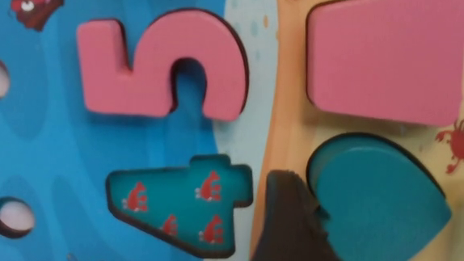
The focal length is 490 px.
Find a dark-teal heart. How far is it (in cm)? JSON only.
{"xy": [379, 200], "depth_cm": 11.8}
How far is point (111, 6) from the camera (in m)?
0.12
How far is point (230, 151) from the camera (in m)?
0.12
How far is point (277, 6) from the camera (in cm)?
11.3
